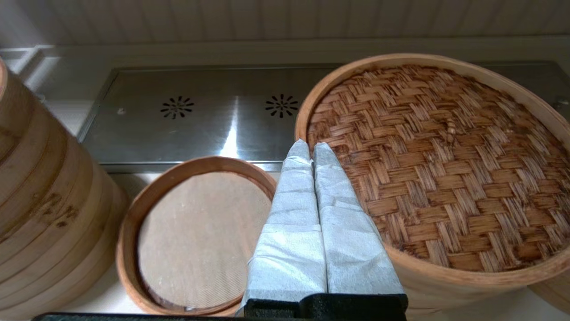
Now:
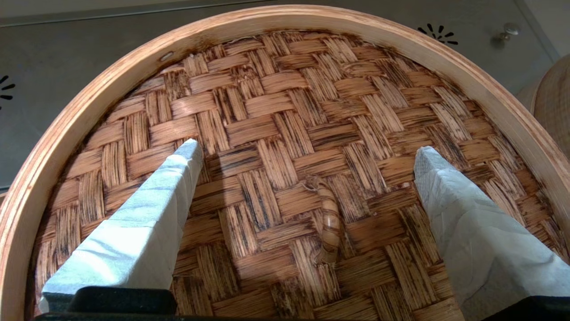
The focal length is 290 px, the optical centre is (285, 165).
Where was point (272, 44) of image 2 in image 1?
[409, 70]
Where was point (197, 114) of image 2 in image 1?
[377, 93]
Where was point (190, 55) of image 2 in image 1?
[365, 72]
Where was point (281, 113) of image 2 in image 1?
[420, 96]
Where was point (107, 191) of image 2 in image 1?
[338, 117]
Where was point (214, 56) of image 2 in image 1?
[378, 74]
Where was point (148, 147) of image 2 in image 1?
[355, 103]
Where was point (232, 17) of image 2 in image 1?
[388, 56]
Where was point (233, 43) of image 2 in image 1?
[388, 68]
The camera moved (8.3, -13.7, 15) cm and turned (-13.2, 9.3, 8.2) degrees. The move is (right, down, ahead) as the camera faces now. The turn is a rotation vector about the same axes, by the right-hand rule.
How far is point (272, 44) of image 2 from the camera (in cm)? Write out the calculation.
In image 1: (409, 70)
Lens distortion: small
With the camera's turn undone = (409, 70) rotated by (13.2, -9.3, -8.2) degrees = (347, -19)
Parallax in x = 347 - 272 = 75 px
Pixels from centre = 347 - 285 = 62 px
Depth = (focal length * move right - pixels from centre * move ahead) / parallax = (290 * 8.3 - 62 * 15) / 75 = (2407 - 930) / 75 = 1477 / 75 = 19.7 cm
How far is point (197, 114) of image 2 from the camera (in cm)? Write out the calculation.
In image 1: (377, 93)
Lens distortion: small
With the camera's turn undone = (377, 93) rotated by (13.2, -9.3, -8.2) degrees = (317, 10)
Parallax in x = 317 - 197 = 120 px
Pixels from centre = 317 - 285 = 32 px
Depth = (focal length * move right - pixels from centre * move ahead) / parallax = (290 * 8.3 - 32 * 15) / 120 = (2407 - 480) / 120 = 1927 / 120 = 16.1 cm
